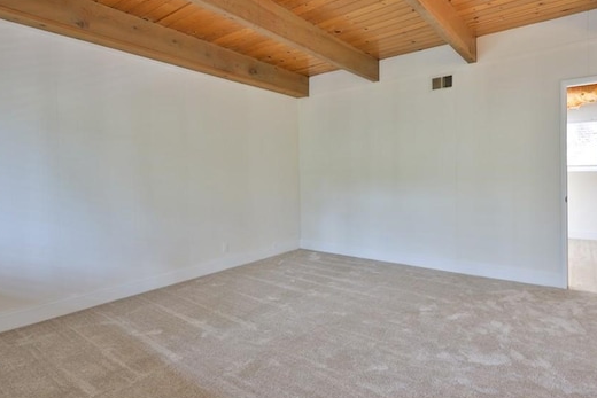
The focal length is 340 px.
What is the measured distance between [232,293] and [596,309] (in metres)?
3.36

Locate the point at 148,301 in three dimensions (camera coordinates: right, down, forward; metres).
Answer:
(-1.47, 1.00, 3.50)

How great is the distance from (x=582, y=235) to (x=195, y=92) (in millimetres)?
6885

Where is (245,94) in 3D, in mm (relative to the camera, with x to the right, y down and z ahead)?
(-734, -1457, 4714)

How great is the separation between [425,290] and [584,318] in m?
1.30

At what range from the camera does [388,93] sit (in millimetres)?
4529

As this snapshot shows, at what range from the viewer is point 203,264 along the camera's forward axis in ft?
14.1

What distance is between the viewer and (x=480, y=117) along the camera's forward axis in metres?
3.82

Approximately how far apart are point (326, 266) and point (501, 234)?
2.12 metres

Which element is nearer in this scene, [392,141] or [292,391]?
[292,391]

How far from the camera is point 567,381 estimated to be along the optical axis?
1.96 meters

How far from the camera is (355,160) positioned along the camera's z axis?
4.96m

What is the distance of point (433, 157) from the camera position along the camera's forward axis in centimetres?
422

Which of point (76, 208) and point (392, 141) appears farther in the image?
point (392, 141)

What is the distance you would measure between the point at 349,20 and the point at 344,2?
1.22 feet

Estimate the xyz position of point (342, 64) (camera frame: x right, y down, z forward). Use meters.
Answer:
(0.53, -1.60, 3.96)

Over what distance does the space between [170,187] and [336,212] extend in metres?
2.43

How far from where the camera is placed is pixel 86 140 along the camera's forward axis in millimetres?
3313

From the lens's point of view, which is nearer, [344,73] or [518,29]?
[518,29]

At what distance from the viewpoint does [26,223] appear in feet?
9.89

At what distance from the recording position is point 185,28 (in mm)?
3518

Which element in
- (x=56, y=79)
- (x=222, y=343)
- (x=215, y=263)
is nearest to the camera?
(x=222, y=343)

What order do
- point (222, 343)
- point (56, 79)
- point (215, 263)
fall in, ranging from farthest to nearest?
point (215, 263), point (56, 79), point (222, 343)
